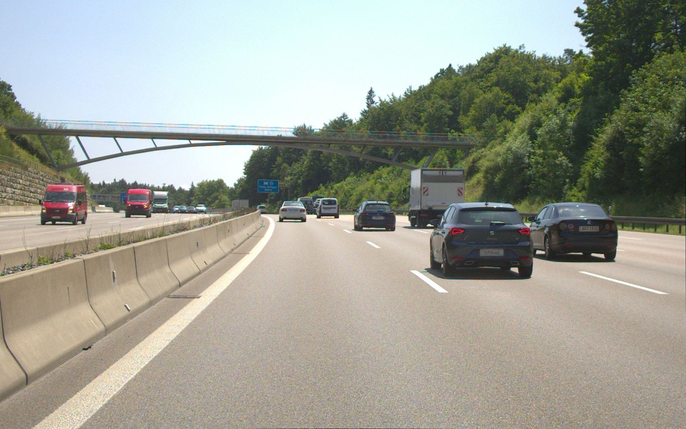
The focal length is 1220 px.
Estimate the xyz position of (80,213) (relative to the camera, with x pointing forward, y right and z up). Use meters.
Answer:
(69.25, -14.70, -0.22)

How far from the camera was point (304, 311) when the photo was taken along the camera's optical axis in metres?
16.4

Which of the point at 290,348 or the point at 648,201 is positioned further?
the point at 648,201

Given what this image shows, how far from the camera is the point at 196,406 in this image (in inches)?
354

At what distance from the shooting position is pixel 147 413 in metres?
8.62

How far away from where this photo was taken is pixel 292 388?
32.0 feet

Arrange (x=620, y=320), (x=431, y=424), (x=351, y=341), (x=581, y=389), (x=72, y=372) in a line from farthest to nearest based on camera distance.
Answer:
(x=620, y=320) > (x=351, y=341) > (x=72, y=372) > (x=581, y=389) > (x=431, y=424)

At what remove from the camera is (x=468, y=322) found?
49.5 feet

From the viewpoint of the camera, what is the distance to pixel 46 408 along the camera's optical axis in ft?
28.8

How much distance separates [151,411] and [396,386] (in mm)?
2125

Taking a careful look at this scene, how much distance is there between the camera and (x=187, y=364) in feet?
36.6

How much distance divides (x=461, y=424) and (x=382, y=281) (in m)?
13.6

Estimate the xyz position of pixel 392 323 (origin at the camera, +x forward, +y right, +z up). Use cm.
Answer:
(1487, 63, -136)

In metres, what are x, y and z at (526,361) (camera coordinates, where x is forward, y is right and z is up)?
(11.41, 1.73, -1.40)

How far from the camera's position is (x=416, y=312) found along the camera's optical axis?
16266 mm

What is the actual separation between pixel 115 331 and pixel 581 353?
16.0ft

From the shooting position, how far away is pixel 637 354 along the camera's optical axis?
39.5ft

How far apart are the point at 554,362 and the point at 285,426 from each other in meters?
4.00

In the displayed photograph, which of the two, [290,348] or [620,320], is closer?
[290,348]

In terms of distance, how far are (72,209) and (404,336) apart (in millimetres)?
58124

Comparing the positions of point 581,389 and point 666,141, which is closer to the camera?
point 581,389

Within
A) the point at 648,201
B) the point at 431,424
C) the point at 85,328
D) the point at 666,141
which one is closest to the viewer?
the point at 431,424

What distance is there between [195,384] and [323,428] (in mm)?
2198
